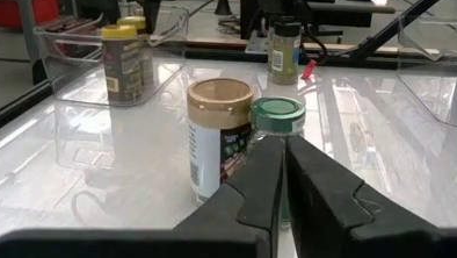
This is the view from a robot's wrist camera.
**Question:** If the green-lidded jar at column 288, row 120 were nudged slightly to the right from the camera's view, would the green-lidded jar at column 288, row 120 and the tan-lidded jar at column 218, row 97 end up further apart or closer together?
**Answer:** Further apart

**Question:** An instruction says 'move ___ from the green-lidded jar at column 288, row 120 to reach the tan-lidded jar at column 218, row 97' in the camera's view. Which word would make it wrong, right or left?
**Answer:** Right

